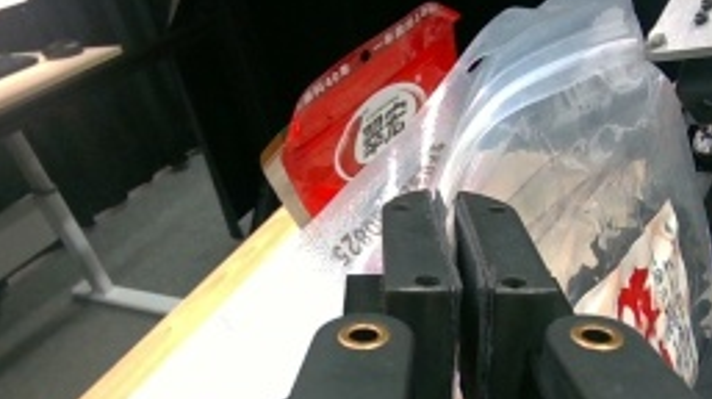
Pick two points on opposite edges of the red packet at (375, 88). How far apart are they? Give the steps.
Real size ~ 17.2 cm
Edge pixels: (275, 185), (455, 12)
Size in pixels = sqrt((455 - 275)**2 + (185 - 12)**2) = 250 px
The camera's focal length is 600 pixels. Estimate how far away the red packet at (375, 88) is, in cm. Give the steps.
Distance from the camera = focal length * real size / size in pixels = 600 * 17.2 / 250 = 41.3 cm
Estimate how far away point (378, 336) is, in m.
0.079
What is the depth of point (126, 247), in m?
2.211
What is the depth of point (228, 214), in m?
1.532
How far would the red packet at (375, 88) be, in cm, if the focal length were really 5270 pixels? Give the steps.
Distance from the camera = focal length * real size / size in pixels = 5270 * 17.2 / 250 = 362.6 cm
